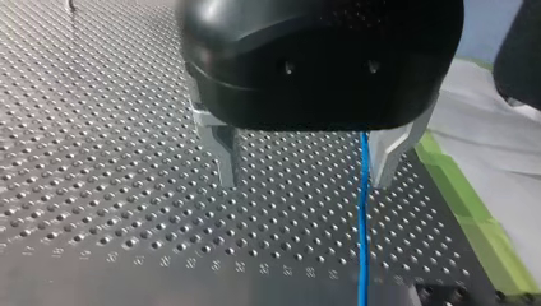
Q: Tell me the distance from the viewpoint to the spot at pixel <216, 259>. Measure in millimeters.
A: 322
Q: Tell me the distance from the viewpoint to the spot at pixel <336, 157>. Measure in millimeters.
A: 476
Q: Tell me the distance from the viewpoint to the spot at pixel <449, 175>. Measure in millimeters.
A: 496
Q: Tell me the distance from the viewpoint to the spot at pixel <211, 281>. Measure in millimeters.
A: 305
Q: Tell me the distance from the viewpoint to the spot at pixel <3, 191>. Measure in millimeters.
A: 334
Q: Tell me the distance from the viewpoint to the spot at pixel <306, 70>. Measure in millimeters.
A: 81
